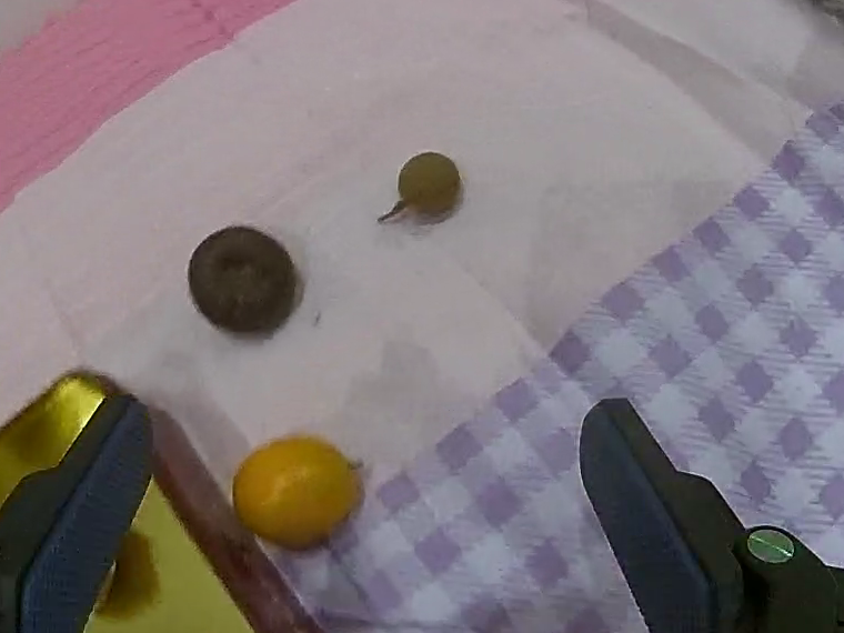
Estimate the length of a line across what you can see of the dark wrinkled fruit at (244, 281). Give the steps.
Real size ≈ 4.1 cm
Endpoints: (207, 319), (282, 244)
Size in the image = √((282 − 207)² + (319 − 244)²) = 106 px
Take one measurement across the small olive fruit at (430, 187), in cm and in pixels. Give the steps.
Real size ≈ 2.7 cm
Endpoints: (397, 186), (463, 189)
Size in the image = √((463 − 397)² + (189 − 186)²) = 66 px
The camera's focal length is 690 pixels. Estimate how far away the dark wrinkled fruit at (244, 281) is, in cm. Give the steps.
Distance from the camera = focal length × real size / size in the image = 690 × 4.1 / 106 = 26.7 cm
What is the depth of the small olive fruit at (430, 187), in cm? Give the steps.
Distance from the camera = focal length × real size / size in the image = 690 × 2.7 / 66 = 28.2 cm
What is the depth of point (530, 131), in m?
0.28
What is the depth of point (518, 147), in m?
0.28
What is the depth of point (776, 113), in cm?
25.3
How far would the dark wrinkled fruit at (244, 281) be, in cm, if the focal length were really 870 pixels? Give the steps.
Distance from the camera = focal length × real size / size in the image = 870 × 4.1 / 106 = 33.7 cm
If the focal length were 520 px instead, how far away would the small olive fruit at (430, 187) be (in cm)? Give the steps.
Distance from the camera = focal length × real size / size in the image = 520 × 2.7 / 66 = 21.3 cm
